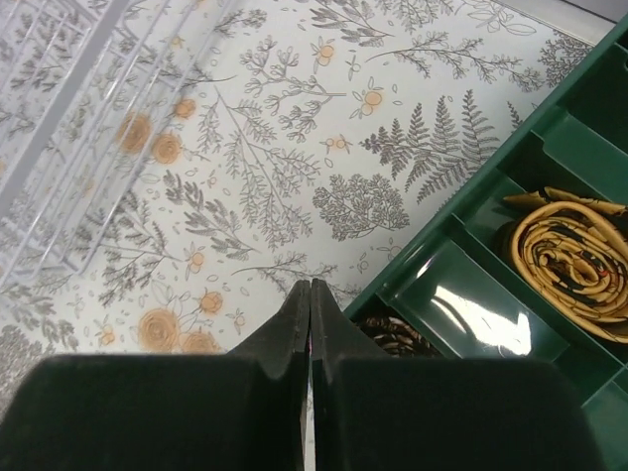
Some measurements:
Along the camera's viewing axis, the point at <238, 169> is 328mm out.
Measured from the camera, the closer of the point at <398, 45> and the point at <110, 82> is the point at <398, 45>.
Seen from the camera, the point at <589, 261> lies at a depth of 218mm.
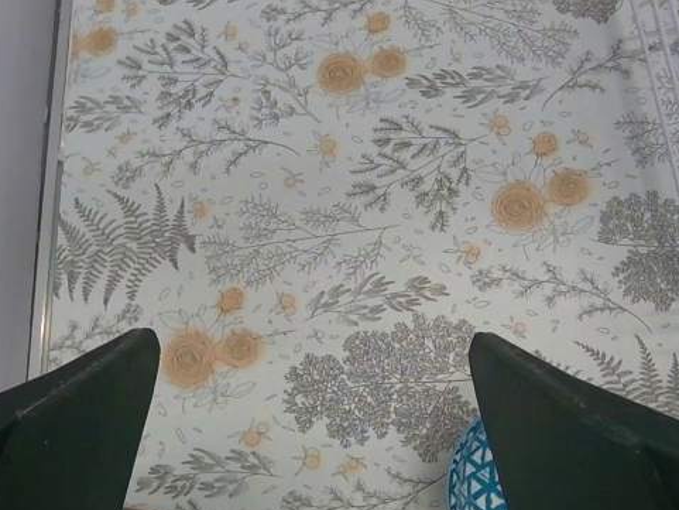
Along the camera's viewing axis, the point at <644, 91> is 446mm out.
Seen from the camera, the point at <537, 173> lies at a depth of 437mm.
